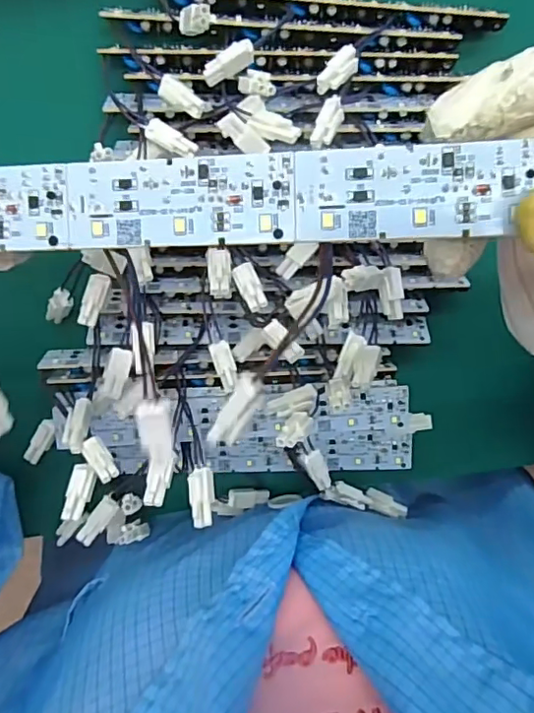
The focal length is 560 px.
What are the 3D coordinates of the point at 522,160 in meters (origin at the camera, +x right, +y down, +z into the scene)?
(0.064, -0.050, 0.139)

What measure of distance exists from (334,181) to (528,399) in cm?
28.6

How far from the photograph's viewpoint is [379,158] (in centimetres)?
14.3

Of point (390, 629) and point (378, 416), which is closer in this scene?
point (390, 629)

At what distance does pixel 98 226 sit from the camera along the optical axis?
15.4 cm

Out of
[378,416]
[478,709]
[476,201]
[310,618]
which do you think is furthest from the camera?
[378,416]

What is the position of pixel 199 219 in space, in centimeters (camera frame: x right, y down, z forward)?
(-1.9, -3.8, 15.1)

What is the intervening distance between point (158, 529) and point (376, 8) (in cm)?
31.6

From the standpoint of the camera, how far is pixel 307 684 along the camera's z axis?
21.3 centimetres

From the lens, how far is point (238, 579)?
23.0 centimetres

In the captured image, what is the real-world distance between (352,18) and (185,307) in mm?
185

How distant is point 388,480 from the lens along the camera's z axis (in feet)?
1.263

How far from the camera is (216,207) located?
5.88 inches

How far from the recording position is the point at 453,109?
13.9 centimetres

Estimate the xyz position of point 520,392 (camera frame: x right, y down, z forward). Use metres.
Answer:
(0.169, 0.023, 0.376)

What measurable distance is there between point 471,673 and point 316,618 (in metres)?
0.059

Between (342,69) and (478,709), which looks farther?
(342,69)

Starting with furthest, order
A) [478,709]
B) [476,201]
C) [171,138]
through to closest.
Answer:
[171,138], [478,709], [476,201]

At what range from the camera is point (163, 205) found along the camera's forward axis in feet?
0.498

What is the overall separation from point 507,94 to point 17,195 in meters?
0.133

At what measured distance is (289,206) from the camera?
14.8 centimetres

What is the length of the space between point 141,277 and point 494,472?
281mm

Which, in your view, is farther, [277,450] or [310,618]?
[277,450]
